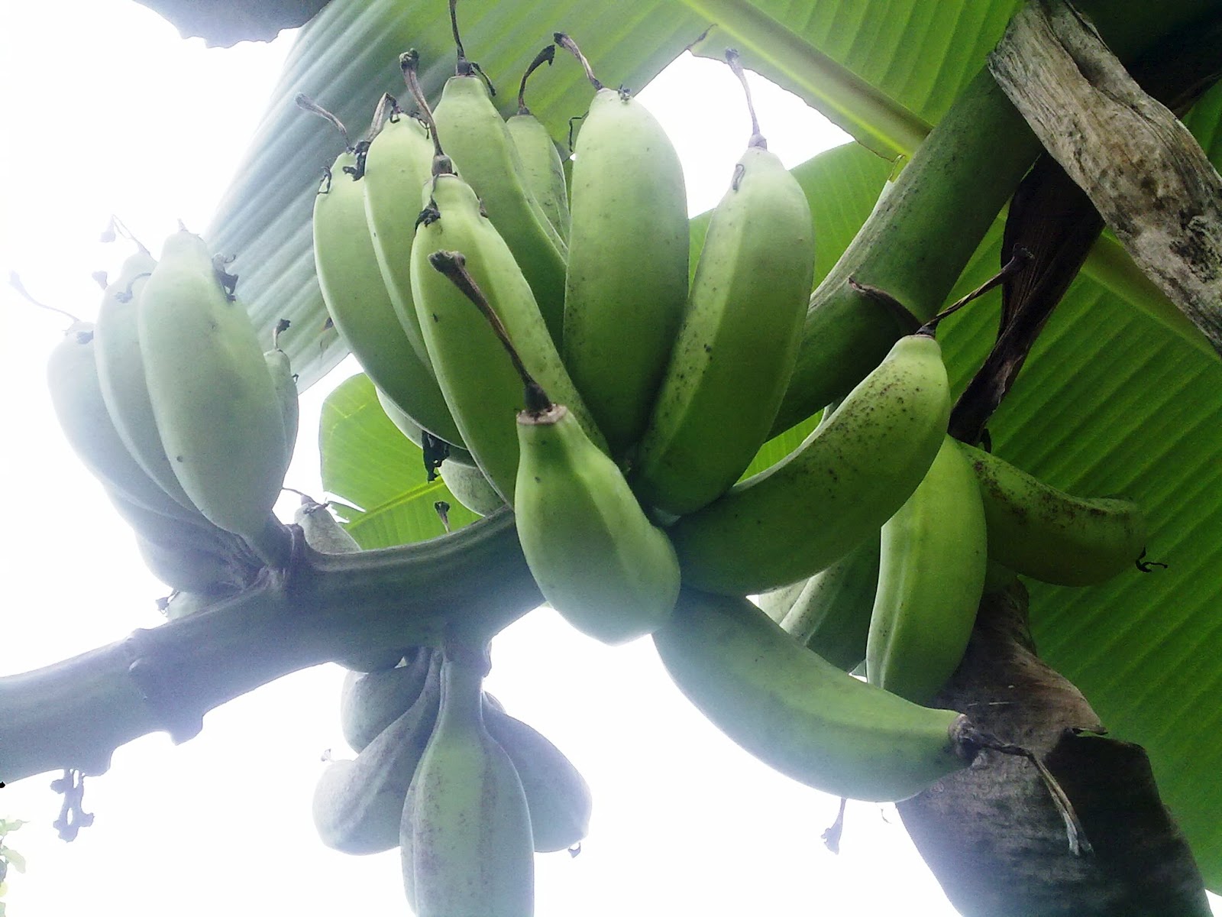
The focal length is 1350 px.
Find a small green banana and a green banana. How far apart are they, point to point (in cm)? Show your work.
Small green banana: at (731, 340), depth ≈ 44.5 cm
Green banana: at (623, 262), depth ≈ 46.0 cm
Difference across the image ≈ 4.5 cm
Depth difference = 46.0 − 44.5 = 1.5 cm
Distance = √(difference across the image² + depth difference²) = √(4.5² + 1.5²) = 4.7 cm
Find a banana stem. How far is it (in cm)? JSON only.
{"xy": [499, 329], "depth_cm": 39.7}
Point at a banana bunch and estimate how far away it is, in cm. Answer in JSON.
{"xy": [165, 434], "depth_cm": 46.2}
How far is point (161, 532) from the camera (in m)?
0.523
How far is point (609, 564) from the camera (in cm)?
41.7
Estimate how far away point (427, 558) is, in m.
0.496
